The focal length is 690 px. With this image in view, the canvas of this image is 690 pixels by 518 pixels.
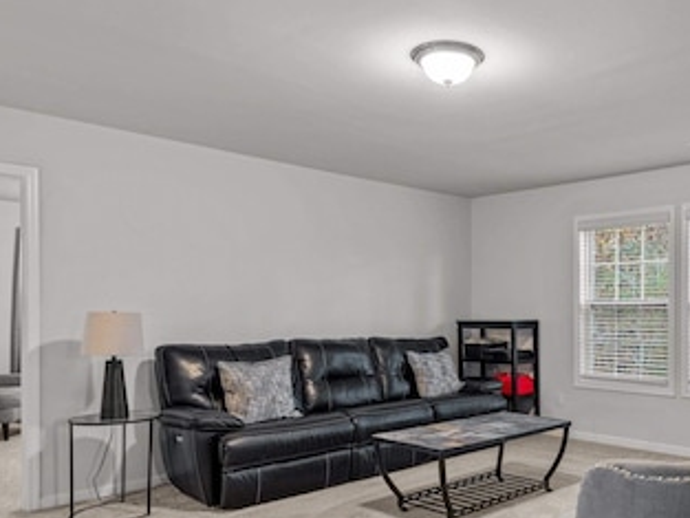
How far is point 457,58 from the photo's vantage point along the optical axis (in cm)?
327

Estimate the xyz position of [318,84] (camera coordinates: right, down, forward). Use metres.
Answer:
(-0.11, -0.95, 4.01)

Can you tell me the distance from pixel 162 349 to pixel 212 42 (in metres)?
2.47

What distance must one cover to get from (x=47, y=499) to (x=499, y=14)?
4.04 meters

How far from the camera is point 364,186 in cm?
668

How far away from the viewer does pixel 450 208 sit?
7355mm

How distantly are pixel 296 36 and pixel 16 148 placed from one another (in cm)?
239

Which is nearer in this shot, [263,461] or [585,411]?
[263,461]

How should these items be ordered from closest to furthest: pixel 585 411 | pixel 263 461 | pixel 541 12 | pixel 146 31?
1. pixel 541 12
2. pixel 146 31
3. pixel 263 461
4. pixel 585 411

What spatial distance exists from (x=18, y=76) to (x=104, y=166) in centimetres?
109

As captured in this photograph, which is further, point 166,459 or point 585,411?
point 585,411

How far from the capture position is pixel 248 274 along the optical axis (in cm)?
585

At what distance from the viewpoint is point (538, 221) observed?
6.73 metres

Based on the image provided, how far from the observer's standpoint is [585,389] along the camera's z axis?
617 cm

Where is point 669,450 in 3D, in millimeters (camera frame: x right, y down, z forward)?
(2783, 1651, 5385)

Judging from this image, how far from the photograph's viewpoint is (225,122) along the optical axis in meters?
4.93

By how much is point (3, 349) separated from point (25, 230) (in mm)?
4236

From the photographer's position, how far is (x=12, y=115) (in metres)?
4.89

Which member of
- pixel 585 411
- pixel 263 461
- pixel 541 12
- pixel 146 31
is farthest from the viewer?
pixel 585 411

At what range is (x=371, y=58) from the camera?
3550 mm

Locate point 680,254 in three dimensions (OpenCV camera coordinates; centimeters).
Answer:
(285, -5, 545)

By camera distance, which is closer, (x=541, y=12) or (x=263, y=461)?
(x=541, y=12)

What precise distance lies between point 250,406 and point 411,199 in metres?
2.96
